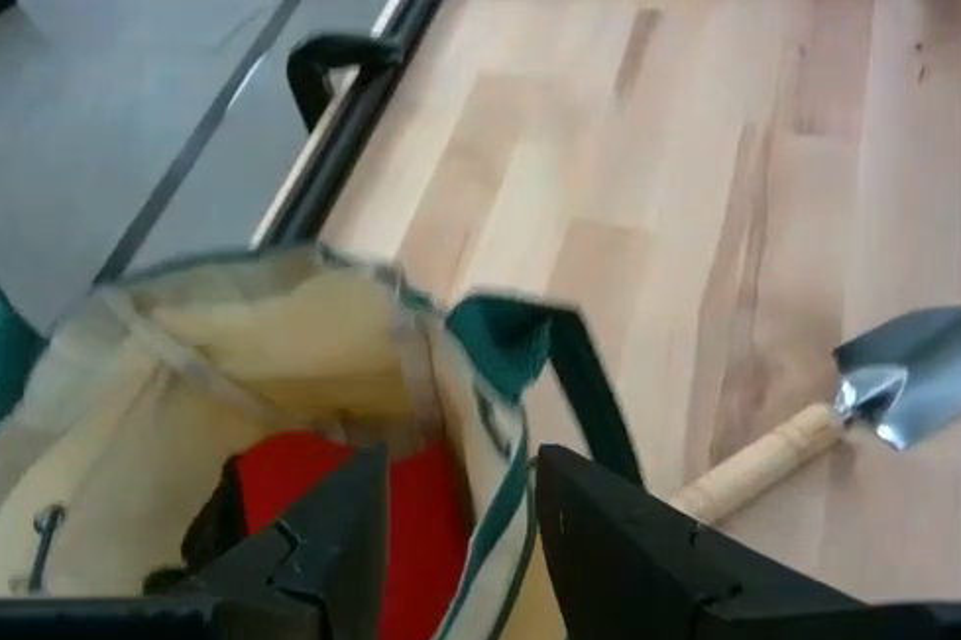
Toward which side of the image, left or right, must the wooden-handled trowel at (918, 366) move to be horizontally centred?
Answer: left
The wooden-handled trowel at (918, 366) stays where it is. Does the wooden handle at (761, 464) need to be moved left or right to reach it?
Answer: right
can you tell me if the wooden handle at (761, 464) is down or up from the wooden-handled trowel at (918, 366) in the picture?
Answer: down
